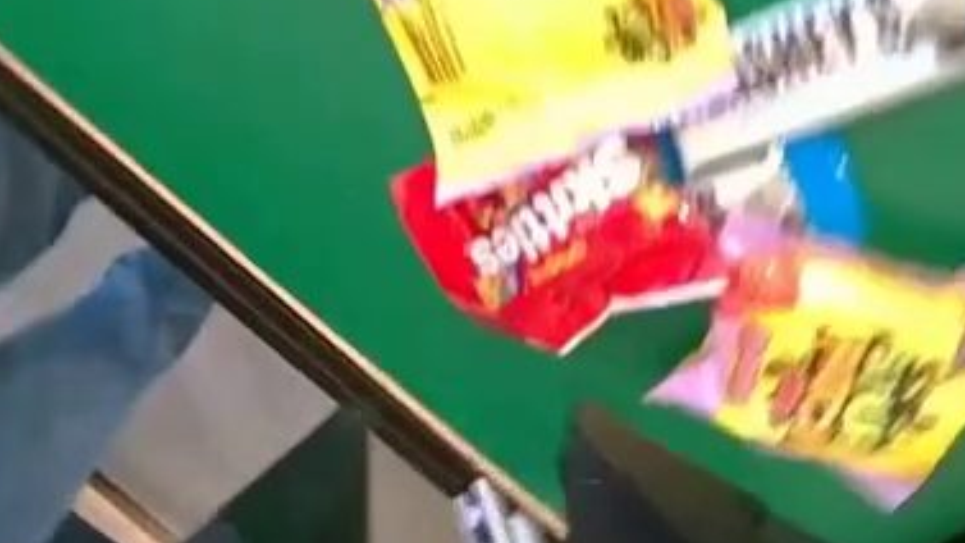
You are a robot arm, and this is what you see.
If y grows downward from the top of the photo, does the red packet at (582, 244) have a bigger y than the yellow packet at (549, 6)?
Yes.
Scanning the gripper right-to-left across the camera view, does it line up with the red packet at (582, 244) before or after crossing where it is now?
Before.
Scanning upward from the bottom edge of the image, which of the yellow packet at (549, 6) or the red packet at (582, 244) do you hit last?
The yellow packet.
